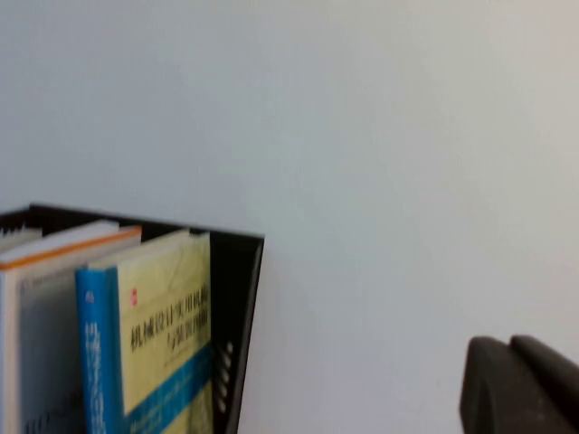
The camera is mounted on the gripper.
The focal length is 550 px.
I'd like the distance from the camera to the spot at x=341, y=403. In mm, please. 656 mm
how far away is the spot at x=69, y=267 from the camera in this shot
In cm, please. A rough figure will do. 40 cm
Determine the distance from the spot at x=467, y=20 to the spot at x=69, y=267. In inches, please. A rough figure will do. 17 in
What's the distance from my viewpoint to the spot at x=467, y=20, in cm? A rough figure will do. 55 cm
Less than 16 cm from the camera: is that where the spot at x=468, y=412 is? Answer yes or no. yes
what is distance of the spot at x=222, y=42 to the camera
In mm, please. 548 mm
